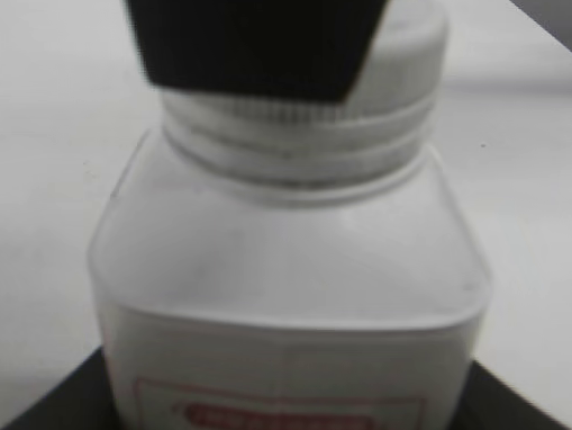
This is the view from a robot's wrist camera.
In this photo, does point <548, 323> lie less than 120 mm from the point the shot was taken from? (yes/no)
No
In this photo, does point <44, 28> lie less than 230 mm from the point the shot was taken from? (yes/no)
No
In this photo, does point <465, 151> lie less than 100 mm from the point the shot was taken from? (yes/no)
No
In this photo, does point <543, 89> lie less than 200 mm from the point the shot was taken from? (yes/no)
No
